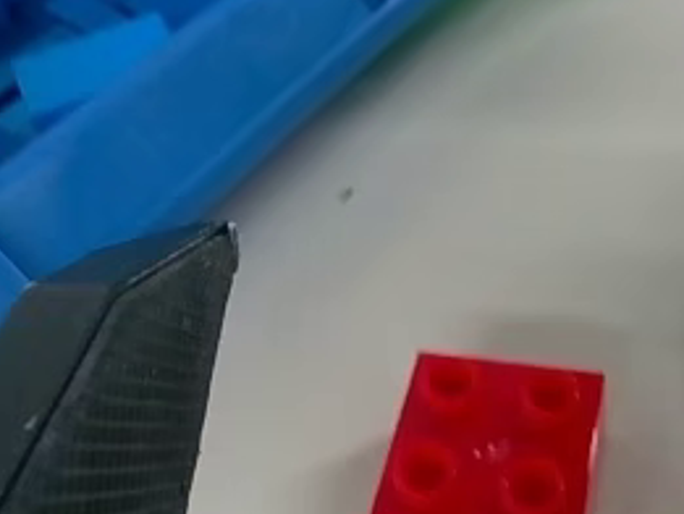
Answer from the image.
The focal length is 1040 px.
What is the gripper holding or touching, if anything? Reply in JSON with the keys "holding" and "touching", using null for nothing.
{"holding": null, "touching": null}
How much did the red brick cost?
Can't tell from the photo.
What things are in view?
A red brick with round studs, a blue bin with blue pieces in it, and a dark gripper finger are in view over a pale surface.
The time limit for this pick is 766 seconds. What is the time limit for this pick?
766 seconds
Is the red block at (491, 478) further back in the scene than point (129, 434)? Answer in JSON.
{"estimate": true}
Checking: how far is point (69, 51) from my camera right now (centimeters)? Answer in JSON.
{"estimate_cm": 22.5}
